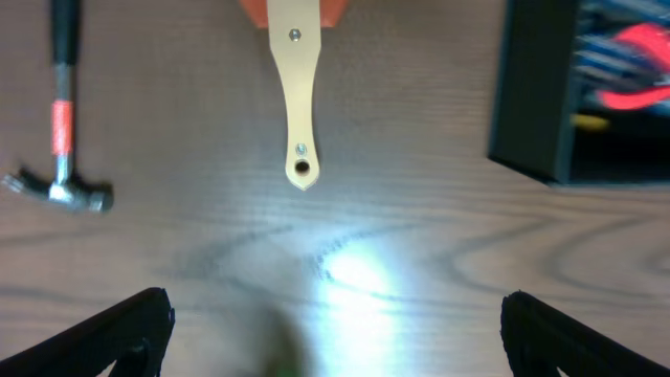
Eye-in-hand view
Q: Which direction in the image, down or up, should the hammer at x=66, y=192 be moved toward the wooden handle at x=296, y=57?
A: Up
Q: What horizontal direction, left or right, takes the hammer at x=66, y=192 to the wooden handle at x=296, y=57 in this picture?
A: Right
